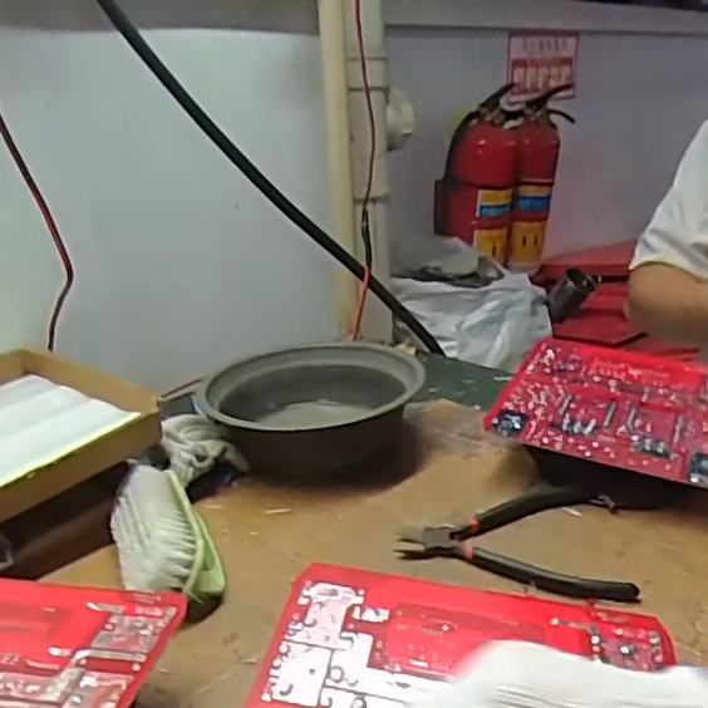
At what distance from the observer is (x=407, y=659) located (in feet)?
1.117

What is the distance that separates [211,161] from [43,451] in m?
0.332

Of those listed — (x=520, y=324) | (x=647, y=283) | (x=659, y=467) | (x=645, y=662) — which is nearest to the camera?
(x=645, y=662)

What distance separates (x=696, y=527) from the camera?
0.504 meters

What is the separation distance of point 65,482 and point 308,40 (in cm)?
56.2

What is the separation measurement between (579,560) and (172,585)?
0.257 meters

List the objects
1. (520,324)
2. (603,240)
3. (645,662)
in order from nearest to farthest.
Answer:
1. (645,662)
2. (520,324)
3. (603,240)

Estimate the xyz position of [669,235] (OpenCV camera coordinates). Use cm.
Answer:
(38.5, -14.5, 89.8)

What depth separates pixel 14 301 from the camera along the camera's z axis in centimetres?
62.8

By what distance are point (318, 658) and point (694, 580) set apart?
0.836 feet

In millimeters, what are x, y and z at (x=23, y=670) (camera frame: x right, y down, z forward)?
(-153, 147, 341)

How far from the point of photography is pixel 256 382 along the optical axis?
68.7 cm

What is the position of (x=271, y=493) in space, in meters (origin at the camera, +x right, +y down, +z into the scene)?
(-0.063, 0.108, 0.568)

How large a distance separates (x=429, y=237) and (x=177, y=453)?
0.972 metres

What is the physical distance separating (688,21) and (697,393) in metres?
1.793

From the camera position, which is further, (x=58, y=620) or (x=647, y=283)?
(x=647, y=283)

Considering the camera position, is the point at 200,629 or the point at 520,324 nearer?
the point at 200,629

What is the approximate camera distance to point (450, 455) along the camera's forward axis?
2.012 ft

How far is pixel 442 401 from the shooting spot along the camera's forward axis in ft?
2.333

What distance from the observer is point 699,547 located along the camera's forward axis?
48.5 cm

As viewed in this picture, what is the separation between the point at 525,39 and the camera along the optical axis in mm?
1493

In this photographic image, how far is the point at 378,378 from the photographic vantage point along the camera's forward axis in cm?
67.6

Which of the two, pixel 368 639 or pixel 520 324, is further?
pixel 520 324
